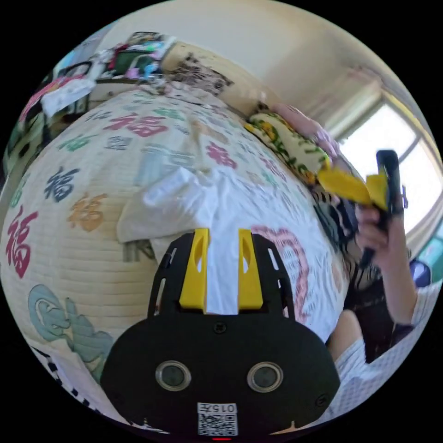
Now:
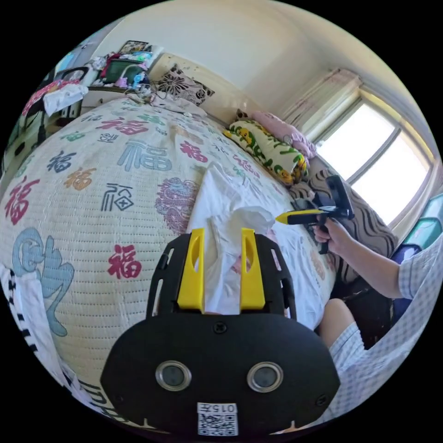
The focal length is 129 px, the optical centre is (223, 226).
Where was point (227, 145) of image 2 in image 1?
[251, 142]
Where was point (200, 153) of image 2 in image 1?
[228, 156]
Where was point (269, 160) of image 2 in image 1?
[293, 158]
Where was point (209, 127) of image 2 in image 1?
[229, 120]
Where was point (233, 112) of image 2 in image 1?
[253, 103]
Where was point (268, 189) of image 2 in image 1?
[296, 195]
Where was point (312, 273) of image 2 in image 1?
[332, 289]
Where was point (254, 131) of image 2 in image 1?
[277, 126]
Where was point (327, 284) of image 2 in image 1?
[342, 296]
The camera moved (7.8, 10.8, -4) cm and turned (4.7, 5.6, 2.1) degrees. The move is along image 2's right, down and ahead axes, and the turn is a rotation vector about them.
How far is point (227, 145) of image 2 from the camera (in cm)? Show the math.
Same point in image 1: (251, 142)
Lens distortion: too large to triangulate
Depth by eye ≈ 103.6 cm
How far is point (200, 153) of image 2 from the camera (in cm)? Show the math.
Same point in image 1: (228, 156)
Lens distortion: too large to triangulate
Depth by eye ≈ 60.0 cm
